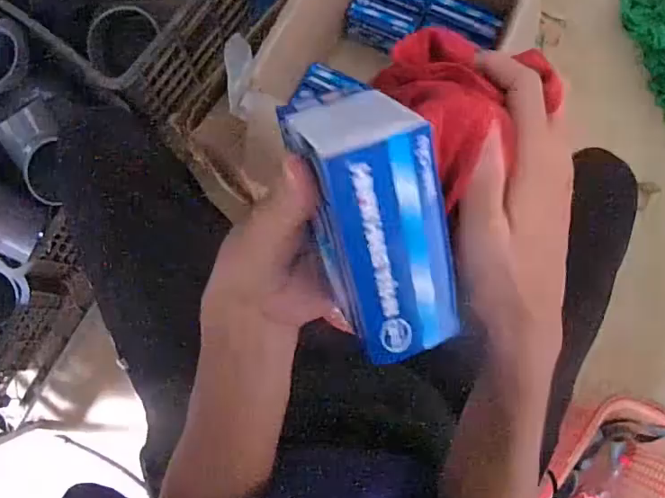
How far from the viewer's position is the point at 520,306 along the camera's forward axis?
25.1cm

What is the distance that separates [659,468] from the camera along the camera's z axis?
0.954 m

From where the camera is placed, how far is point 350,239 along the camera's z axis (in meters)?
0.200

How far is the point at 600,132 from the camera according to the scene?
1160mm

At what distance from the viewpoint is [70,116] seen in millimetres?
732

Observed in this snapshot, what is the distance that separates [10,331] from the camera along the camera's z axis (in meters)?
0.823

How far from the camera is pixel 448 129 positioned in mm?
208

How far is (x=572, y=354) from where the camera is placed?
1.738 feet

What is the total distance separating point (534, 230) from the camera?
250mm
